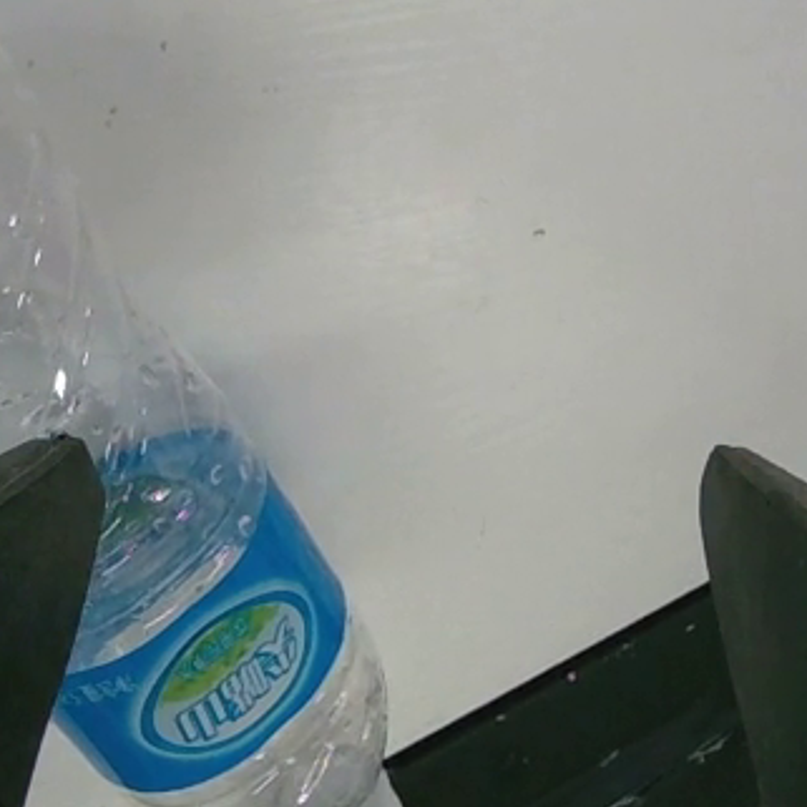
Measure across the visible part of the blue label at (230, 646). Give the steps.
Actual span ≈ 5.7 cm
Edge pixels: (103, 772), (320, 559)
Span in the image = √((320 - 103)² + (772 - 559)²) = 304 px
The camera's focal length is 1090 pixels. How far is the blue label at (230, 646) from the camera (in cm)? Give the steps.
Distance from the camera = focal length · actual span / span in the image = 1090 · 5.7 / 304 = 20.4 cm
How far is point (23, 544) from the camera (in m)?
0.12
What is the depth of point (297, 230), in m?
0.26
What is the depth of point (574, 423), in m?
0.33
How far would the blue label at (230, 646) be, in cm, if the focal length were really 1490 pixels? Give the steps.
Distance from the camera = focal length · actual span / span in the image = 1490 · 5.7 / 304 = 27.9 cm
